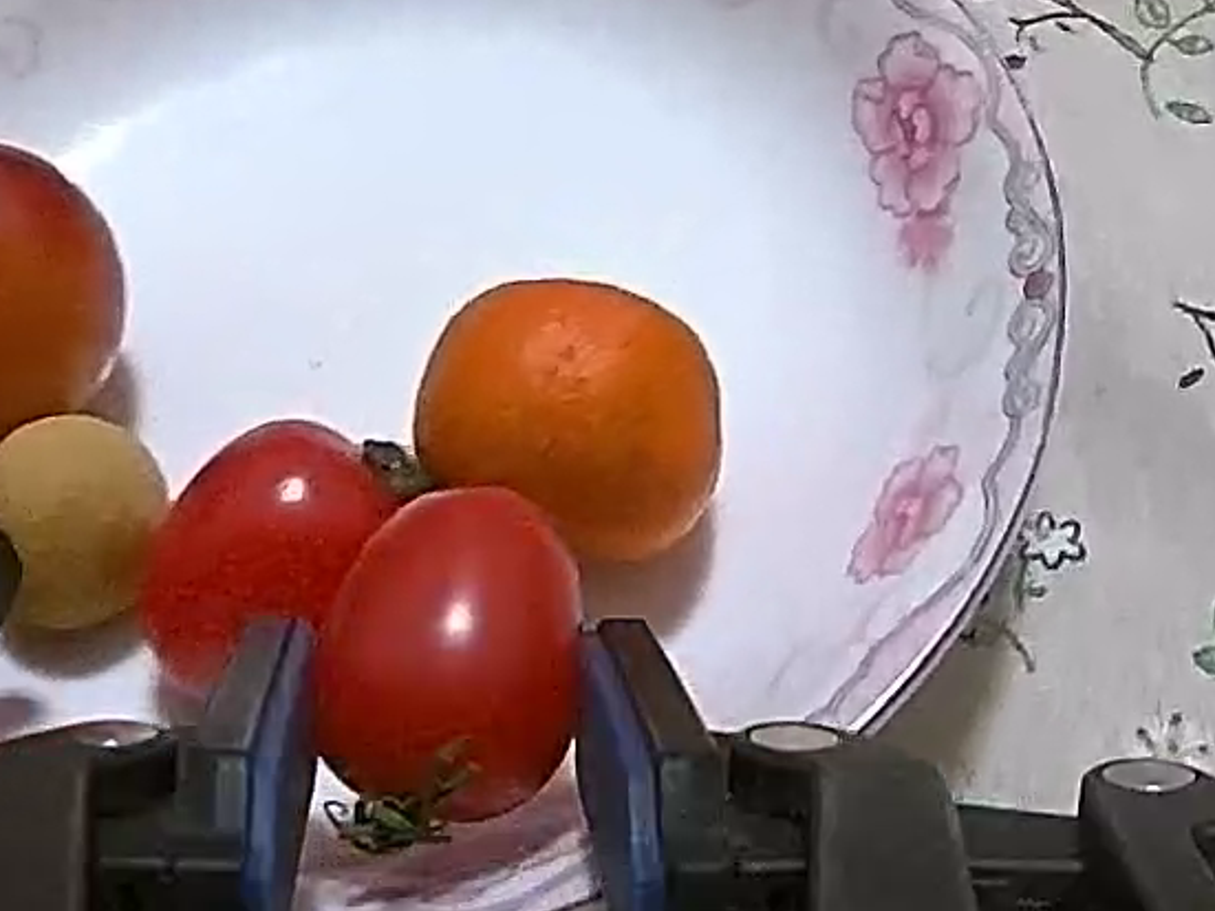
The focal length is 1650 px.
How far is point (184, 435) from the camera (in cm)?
22.2
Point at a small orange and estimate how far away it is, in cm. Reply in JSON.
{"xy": [570, 393], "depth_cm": 17.9}
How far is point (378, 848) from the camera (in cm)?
14.9
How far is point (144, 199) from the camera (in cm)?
24.8
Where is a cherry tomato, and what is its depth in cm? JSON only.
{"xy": [446, 640], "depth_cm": 14.0}
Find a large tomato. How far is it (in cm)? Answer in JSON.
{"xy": [263, 532], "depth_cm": 18.1}
